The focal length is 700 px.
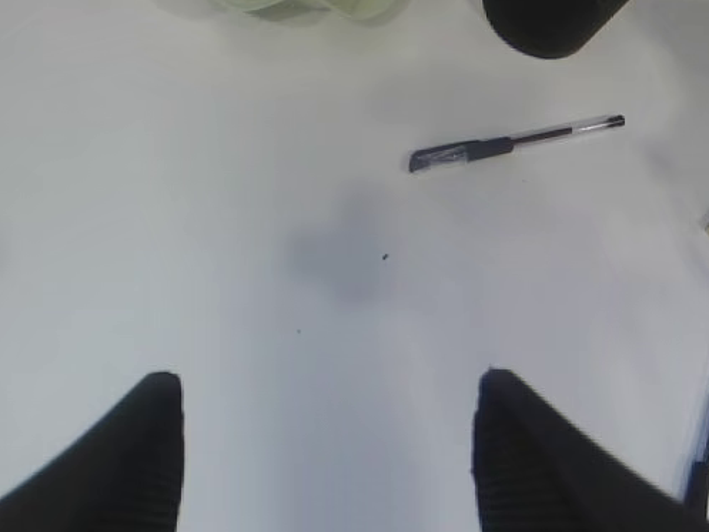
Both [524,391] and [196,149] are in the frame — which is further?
[196,149]

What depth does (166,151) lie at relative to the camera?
1.261 feet

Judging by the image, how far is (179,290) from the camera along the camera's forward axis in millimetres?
366

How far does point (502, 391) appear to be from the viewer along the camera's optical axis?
0.363 feet

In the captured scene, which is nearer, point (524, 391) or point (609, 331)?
point (524, 391)

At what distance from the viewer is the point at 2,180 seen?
35.9 cm

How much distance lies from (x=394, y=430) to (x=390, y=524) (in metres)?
0.046

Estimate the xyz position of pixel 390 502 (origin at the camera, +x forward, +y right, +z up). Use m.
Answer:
(0.365, 0.018, -0.120)

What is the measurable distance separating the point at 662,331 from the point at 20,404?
356 millimetres

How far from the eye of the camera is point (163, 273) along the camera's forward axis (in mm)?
367

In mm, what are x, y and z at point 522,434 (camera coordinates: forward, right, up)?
(97, 23, -23)

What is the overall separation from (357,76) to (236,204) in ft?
0.373

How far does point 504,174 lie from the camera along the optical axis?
1.420 ft

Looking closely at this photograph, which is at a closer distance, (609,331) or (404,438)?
(404,438)

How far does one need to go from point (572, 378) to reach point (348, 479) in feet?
0.464

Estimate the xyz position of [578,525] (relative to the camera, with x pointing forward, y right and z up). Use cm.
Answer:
(8.0, 2.4, -2.8)

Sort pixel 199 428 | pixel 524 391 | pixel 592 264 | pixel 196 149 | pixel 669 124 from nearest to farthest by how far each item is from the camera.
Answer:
pixel 524 391
pixel 199 428
pixel 196 149
pixel 592 264
pixel 669 124

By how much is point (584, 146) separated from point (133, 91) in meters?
0.278

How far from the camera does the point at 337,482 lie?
361mm

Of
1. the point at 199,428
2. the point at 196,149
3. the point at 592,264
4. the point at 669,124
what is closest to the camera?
the point at 199,428

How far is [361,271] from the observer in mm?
394

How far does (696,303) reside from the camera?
44.2cm

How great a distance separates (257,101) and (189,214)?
3.18 inches
